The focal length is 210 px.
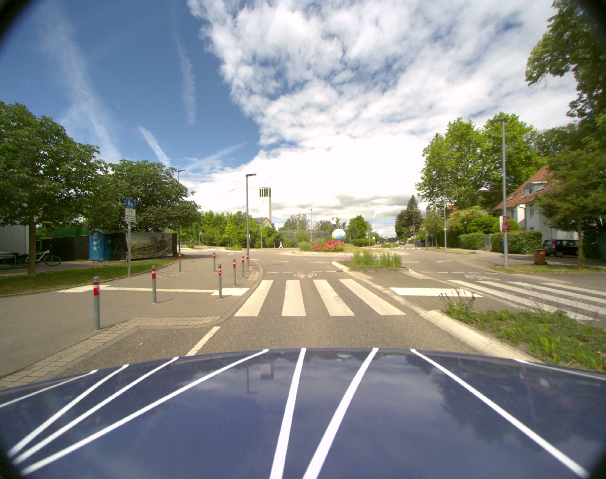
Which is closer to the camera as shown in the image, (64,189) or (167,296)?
(167,296)

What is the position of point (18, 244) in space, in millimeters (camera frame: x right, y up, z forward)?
(-18891, -176, 14051)

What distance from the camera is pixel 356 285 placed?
771 centimetres

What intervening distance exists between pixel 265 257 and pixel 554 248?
24.5 meters

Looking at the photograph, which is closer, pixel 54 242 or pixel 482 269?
pixel 482 269

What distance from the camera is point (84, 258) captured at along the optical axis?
15.8 metres

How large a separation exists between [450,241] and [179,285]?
149 feet

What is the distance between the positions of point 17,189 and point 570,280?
68.8ft

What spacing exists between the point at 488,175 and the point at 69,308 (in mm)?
58337

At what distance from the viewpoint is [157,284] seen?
793 centimetres

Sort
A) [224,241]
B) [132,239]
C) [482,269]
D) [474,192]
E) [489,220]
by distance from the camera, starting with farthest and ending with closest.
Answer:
[224,241] → [474,192] → [489,220] → [132,239] → [482,269]

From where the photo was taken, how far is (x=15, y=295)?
6.49 meters

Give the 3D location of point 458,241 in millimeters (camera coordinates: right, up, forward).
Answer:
(25966, 87, 35820)

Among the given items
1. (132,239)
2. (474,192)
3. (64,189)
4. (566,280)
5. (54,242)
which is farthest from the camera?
(474,192)

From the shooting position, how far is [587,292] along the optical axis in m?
6.68

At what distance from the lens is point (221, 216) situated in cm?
5493

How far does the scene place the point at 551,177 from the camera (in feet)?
35.7

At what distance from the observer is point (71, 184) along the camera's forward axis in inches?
299

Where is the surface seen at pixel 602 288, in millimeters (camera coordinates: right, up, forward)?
(9816, -1547, 7006)

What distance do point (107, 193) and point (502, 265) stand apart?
2146 cm

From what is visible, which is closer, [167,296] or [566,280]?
[167,296]

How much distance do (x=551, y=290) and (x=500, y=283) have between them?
1336mm

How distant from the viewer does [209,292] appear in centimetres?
698
